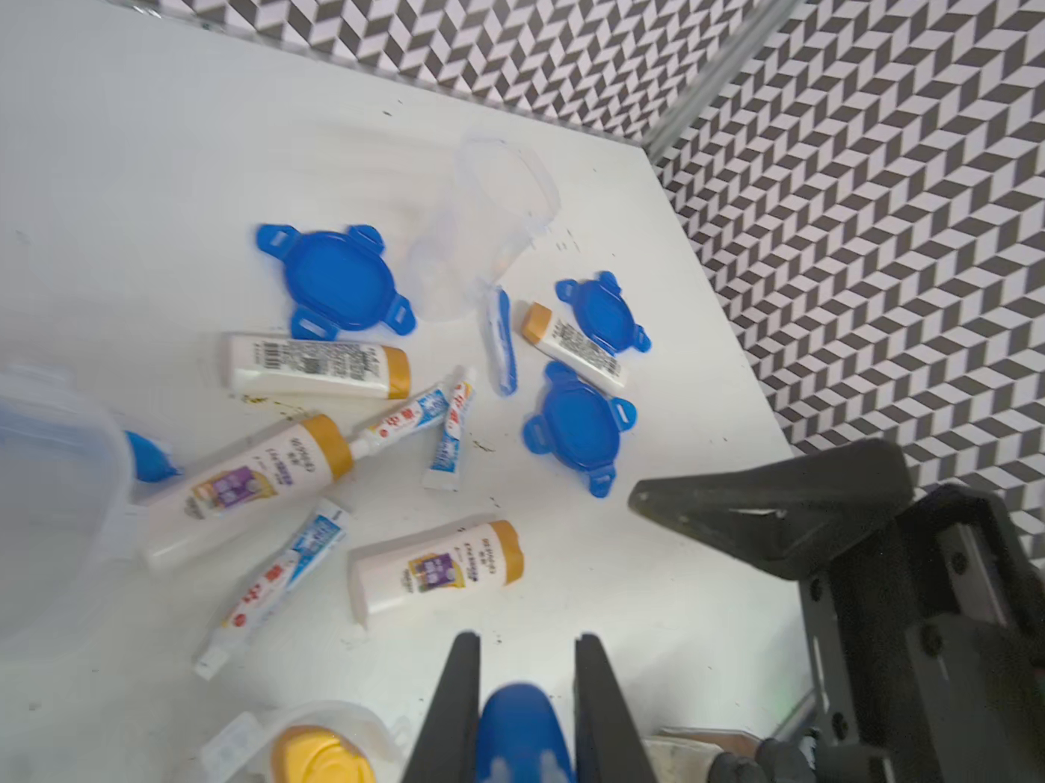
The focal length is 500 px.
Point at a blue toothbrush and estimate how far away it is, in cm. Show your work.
Pixel: (522, 733)
Opposite edges: (478, 732), (562, 732)
Span in pixels = 562 - 478 = 84 px
Actual span ≈ 1.2 cm
Distance from the camera = focal length × actual span / span in pixels = 500 × 1.2 / 84 = 7.1 cm
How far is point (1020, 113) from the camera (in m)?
0.526
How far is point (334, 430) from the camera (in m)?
0.336
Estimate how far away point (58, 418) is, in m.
0.278
